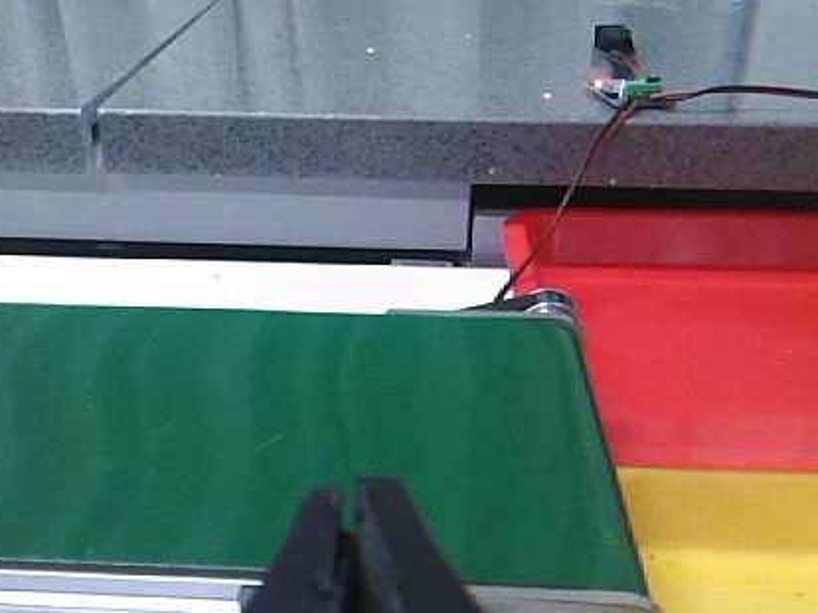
[request] Distance of the yellow tray at 817,594 from the gripper fingertips?
Options: 175 mm | 62 mm | 104 mm | 294 mm
[reply] 294 mm
